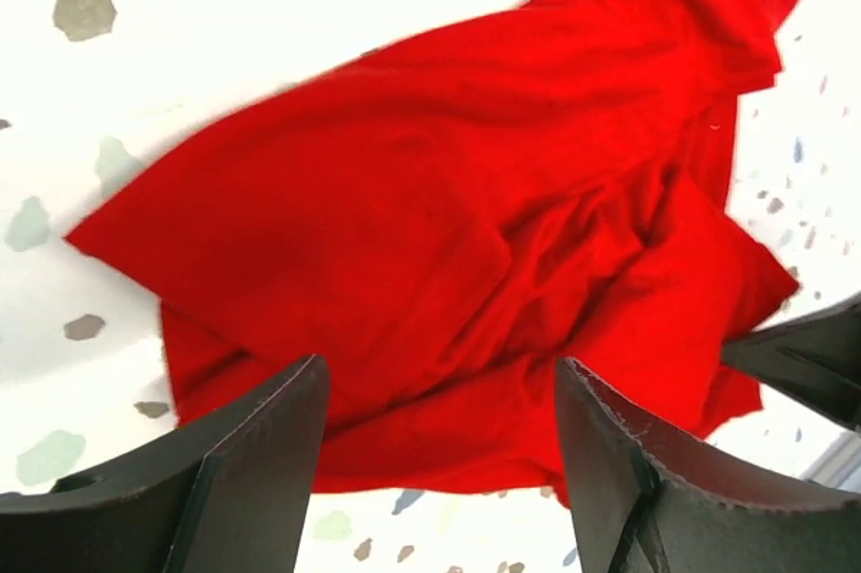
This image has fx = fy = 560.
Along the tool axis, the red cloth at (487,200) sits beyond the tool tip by 0.098 m.
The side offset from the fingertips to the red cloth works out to 0.016 m to the right.
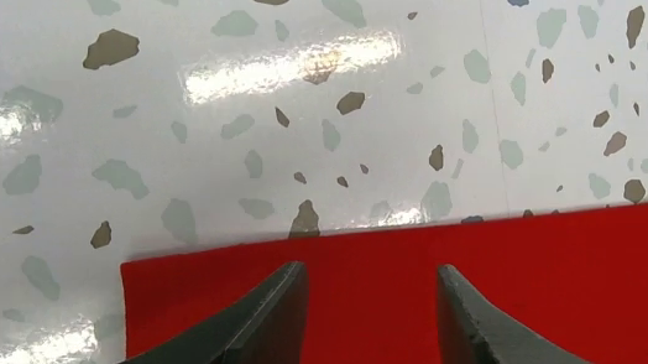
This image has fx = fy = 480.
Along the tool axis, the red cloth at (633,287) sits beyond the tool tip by 0.082 m.
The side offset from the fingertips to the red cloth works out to 0.166 m to the right.
